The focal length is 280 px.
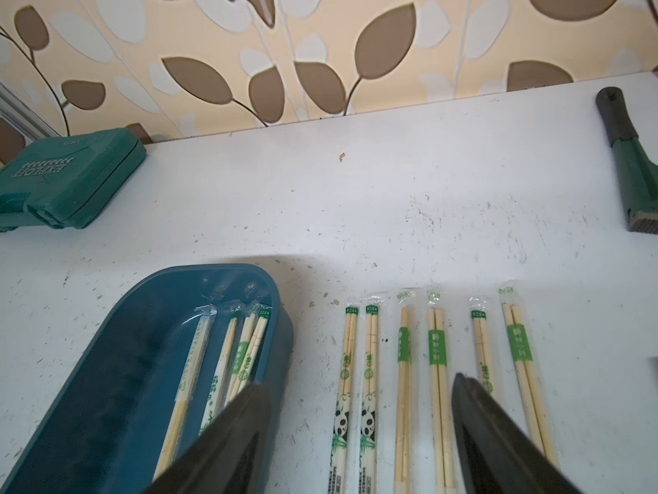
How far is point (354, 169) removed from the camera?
0.39m

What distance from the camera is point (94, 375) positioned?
0.26 m

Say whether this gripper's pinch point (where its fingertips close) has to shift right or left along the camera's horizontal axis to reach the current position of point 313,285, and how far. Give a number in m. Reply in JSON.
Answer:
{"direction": "left", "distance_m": 0.025}

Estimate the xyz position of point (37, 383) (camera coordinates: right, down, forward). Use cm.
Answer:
(-31.6, 13.8, 33.8)

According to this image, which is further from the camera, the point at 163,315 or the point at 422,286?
the point at 163,315

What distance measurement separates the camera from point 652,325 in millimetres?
191

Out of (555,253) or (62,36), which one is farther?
(62,36)

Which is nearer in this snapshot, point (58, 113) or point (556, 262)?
point (556, 262)

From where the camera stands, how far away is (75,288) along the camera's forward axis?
41.3 cm

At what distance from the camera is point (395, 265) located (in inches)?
11.31

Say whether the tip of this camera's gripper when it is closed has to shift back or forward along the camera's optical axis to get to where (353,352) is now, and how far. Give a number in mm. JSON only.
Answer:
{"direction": "forward", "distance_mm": 153}

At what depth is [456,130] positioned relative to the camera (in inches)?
15.07

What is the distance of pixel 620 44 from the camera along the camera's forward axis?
340 mm

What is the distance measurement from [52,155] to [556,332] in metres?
0.80

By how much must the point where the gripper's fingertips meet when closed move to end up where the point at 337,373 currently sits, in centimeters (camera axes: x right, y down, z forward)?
(-0.1, 5.5, 15.0)

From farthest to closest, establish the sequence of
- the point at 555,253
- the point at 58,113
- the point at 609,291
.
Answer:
the point at 58,113, the point at 555,253, the point at 609,291

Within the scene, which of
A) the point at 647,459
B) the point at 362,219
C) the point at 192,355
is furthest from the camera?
the point at 362,219

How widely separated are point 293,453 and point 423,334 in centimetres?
13.7

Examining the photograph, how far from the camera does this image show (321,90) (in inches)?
19.06

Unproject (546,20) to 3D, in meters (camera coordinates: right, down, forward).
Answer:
(0.300, -0.290, 0.346)

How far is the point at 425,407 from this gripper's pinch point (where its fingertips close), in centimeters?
14.7

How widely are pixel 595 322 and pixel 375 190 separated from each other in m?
0.25

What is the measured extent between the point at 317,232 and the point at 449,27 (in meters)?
0.34

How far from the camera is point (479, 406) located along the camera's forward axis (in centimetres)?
7.7

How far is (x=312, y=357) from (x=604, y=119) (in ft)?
1.41

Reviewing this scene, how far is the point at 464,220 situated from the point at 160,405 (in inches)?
13.72

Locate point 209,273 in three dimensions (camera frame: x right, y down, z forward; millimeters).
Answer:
(-108, 22, 268)
